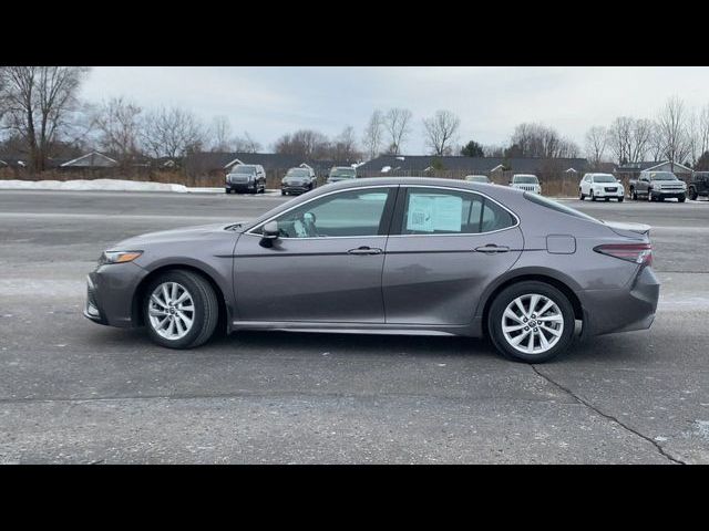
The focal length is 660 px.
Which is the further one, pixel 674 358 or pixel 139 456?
pixel 674 358

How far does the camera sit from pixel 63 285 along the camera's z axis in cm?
907

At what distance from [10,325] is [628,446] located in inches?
234

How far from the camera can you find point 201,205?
2797 centimetres

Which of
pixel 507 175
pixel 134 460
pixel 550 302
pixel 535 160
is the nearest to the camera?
pixel 134 460

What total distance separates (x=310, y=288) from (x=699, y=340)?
3904 mm

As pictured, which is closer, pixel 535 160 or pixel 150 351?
pixel 150 351

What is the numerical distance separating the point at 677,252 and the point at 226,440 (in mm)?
11993

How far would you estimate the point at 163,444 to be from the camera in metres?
3.85

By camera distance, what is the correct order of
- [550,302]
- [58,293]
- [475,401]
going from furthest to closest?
1. [58,293]
2. [550,302]
3. [475,401]

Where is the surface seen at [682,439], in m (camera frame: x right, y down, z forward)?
(2.00, 1.06, 4.00)

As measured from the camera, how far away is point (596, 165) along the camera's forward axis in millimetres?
79562

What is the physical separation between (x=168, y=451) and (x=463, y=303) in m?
2.85

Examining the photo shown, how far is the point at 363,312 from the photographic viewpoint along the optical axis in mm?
5711

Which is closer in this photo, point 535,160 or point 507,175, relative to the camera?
point 507,175

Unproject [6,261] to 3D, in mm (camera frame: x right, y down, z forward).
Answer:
(-6004, -67, 11312)

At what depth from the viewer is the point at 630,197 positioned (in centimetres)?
4334

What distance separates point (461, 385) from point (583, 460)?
1435 millimetres

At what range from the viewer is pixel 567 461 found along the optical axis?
367 cm

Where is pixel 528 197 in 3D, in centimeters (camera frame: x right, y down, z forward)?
(159, -62, 598)

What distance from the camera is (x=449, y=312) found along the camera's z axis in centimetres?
566

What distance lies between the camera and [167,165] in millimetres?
57938

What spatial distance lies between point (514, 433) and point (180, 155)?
215ft
